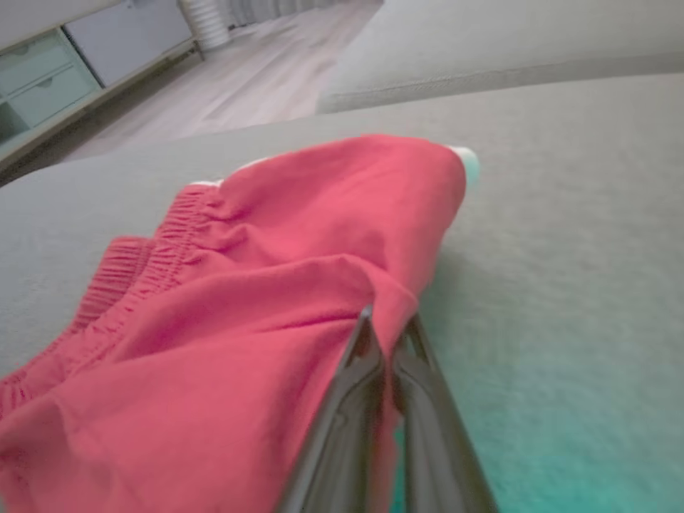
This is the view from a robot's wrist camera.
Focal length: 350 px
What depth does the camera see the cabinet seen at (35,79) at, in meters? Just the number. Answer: 1.799
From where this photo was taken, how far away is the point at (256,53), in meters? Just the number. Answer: 2.504
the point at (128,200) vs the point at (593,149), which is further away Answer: point at (128,200)
